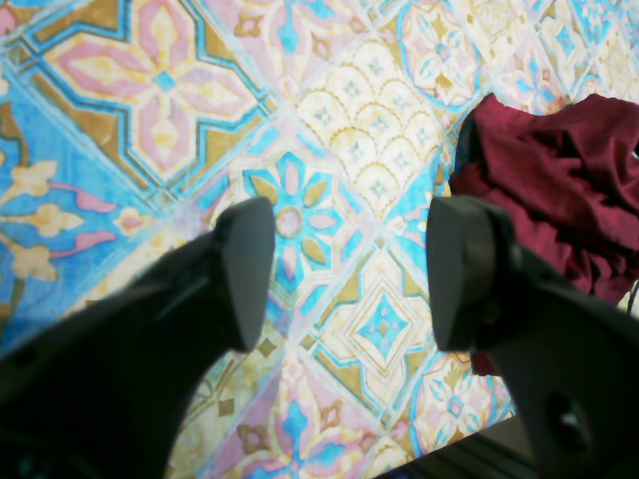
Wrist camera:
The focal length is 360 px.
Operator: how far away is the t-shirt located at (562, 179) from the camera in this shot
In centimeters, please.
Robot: 25.0 centimetres from the camera.
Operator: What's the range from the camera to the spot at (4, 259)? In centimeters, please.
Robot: I'd estimate 15.1 centimetres.
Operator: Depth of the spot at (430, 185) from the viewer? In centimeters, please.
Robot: It's about 24.9 centimetres away.
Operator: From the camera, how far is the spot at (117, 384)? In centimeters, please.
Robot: That's 6.1 centimetres.
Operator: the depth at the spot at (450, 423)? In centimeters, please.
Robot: I'd say 24.3 centimetres.
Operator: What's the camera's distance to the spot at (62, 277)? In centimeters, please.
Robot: Estimated at 15.7 centimetres.
